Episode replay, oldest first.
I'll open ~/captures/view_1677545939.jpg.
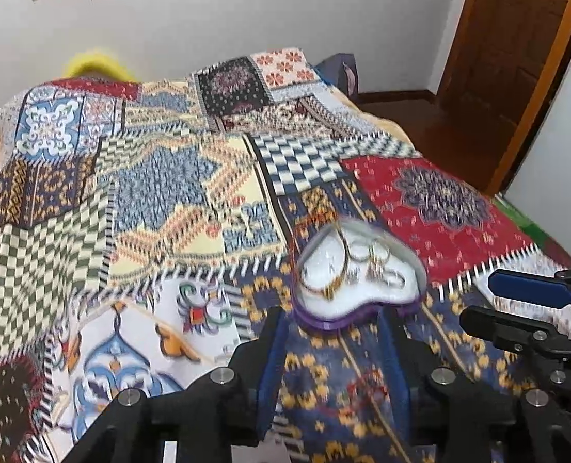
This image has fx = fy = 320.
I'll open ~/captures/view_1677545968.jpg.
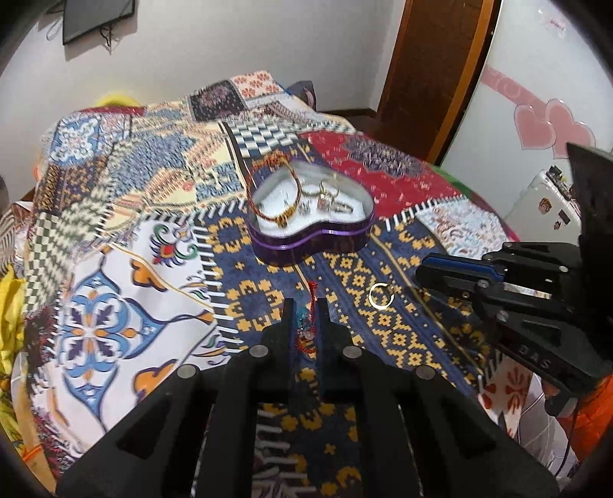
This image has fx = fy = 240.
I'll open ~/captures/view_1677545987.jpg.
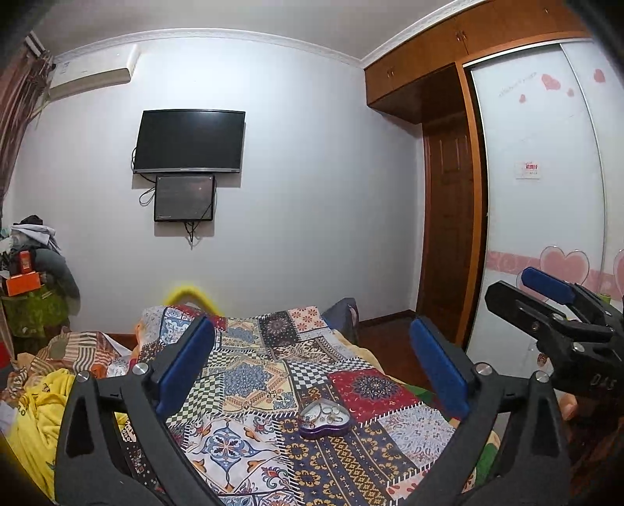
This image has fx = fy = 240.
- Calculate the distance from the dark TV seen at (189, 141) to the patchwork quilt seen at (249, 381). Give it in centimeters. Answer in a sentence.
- It's about 142.2 centimetres.
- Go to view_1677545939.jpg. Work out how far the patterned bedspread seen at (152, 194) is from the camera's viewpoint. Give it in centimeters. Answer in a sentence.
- It's roughly 31.6 centimetres from the lens.
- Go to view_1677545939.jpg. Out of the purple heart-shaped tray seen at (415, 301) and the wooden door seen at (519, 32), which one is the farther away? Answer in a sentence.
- The more distant is the wooden door.
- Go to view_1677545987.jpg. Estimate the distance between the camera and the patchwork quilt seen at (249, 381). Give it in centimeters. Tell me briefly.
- Close to 50.5 centimetres.
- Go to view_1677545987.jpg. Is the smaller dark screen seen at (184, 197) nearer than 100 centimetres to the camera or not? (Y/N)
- N
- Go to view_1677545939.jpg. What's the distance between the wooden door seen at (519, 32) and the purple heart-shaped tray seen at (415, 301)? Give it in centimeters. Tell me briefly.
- About 189.6 centimetres.
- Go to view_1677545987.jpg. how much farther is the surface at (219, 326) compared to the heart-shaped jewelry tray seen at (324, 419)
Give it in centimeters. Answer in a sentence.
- Depth difference is 50.2 centimetres.
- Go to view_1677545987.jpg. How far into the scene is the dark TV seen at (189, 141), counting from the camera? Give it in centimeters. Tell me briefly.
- Roughly 126.6 centimetres from the viewpoint.
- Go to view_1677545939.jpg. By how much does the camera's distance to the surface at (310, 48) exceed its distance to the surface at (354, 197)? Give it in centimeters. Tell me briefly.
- Something like 109.5 centimetres.
